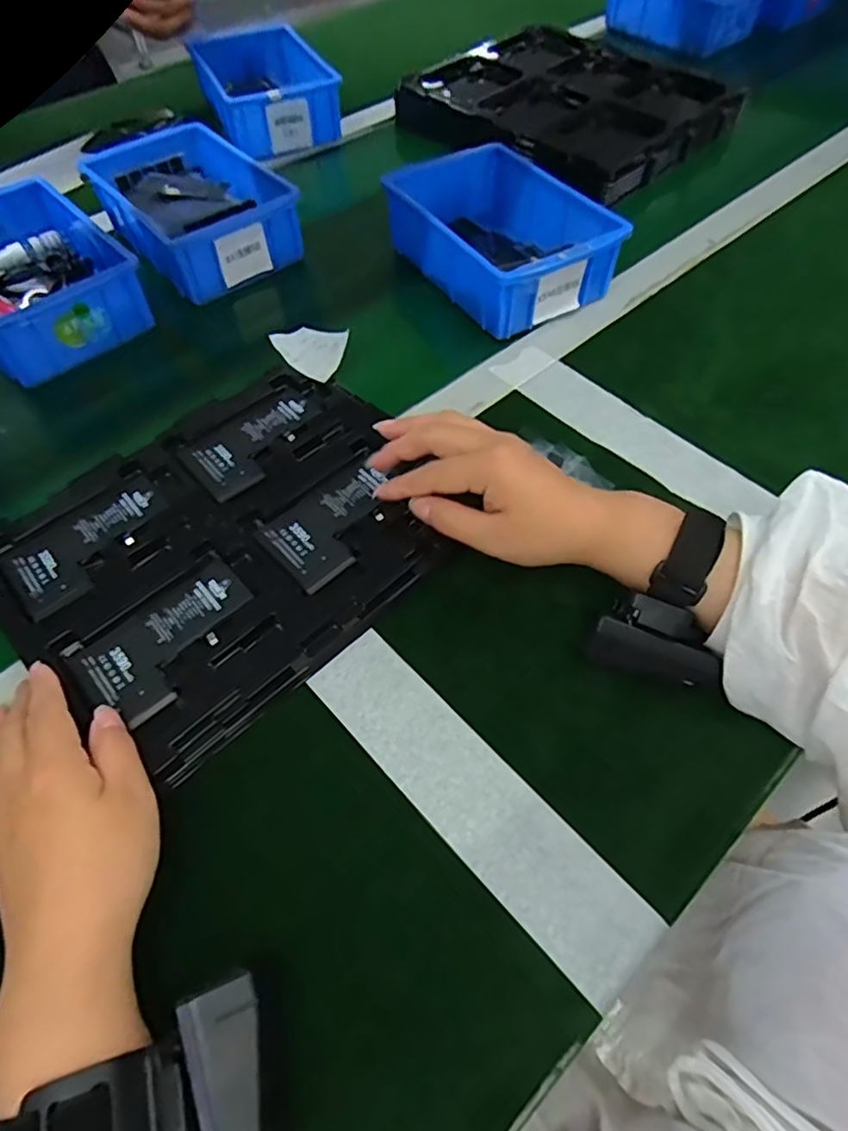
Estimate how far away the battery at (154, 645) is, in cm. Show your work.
Endpoints: (92, 701), (248, 589)
Real size ≈ 11.1 cm
Apparent size = sqrt((248 - 92)^2 + (701 - 589)^2) = 192 px
Focal length ≈ 600 px
Depth = focal length * real size / apparent size = 600 * 11.1 / 192 = 34.7 cm
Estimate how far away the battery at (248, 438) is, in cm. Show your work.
Endpoints: (195, 478), (321, 403)
Real size ≈ 10.5 cm
Apparent size = sqrt((321 - 195)^2 + (478 - 403)^2) = 147 px
Depth = focal length * real size / apparent size = 600 * 10.5 / 147 = 42.9 cm
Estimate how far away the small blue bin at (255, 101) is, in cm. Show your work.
Endpoints: (199, 82), (342, 82)
Real size ≈ 17.2 cm
Apparent size = 342 - 199 = 143 px
Depth = focal length * real size / apparent size = 600 * 17.2 / 143 = 72.2 cm
